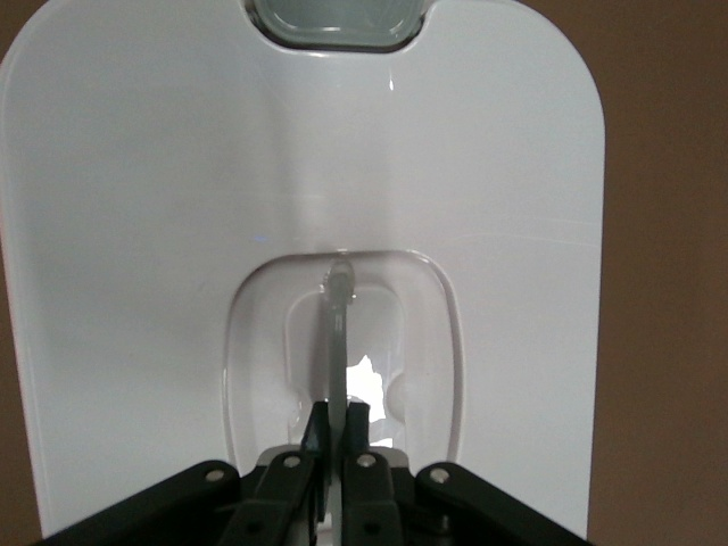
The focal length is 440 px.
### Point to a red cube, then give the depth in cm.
I don't see a red cube.

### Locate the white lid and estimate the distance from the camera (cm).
column 171, row 171, 15.5 cm

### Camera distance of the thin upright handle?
16.2 cm

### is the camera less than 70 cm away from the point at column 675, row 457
yep

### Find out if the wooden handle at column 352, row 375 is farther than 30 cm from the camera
I don't see the wooden handle anywhere in the frame.

